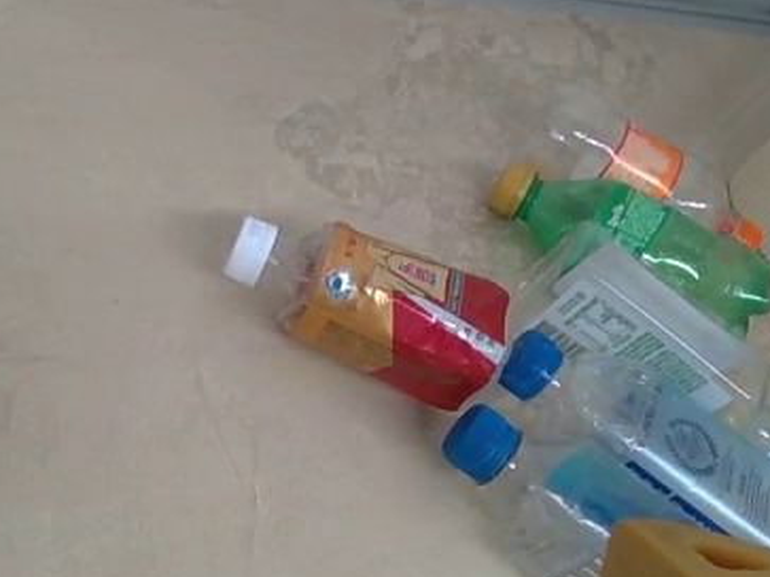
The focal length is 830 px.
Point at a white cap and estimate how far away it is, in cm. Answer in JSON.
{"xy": [251, 253], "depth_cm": 37.2}
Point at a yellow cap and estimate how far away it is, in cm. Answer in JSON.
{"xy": [510, 191], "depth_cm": 48.4}
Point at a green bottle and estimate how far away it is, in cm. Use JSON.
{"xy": [707, 266], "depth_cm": 45.4}
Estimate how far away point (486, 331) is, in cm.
36.7
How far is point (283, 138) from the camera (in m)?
0.48
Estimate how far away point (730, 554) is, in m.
0.08
